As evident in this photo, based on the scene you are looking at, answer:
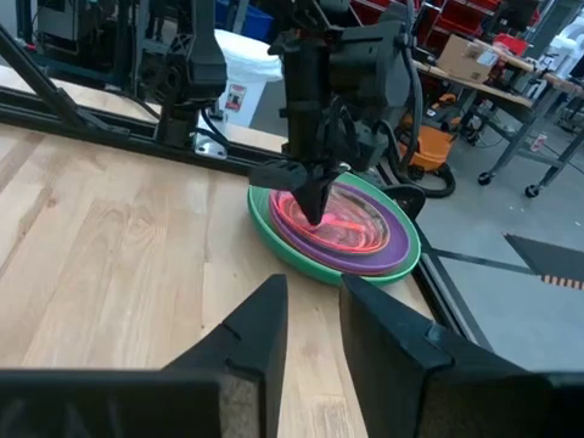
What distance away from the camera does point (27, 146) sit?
50.4cm

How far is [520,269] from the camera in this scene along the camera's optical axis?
255.3 centimetres

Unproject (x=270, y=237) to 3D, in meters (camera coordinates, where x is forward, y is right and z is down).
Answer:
(0.468, -0.026, 0.023)

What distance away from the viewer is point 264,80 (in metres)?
2.365

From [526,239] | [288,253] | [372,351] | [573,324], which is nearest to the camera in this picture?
[372,351]

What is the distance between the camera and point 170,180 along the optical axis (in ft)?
1.821

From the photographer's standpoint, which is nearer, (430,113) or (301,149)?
(301,149)

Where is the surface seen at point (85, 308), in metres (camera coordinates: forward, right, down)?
(0.351, -0.191, 0.083)

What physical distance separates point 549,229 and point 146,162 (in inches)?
138.07

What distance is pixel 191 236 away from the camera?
47.8 cm

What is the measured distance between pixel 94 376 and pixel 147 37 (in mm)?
3078

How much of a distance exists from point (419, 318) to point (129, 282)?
0.369 metres

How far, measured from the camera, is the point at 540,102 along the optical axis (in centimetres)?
322.6

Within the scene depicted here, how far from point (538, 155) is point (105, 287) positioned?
3962mm

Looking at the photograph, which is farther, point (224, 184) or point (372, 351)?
point (224, 184)

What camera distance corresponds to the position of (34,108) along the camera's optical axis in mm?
553

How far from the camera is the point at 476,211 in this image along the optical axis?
10.015 feet

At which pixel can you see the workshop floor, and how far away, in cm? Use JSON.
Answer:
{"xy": [565, 231], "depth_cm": 329.4}
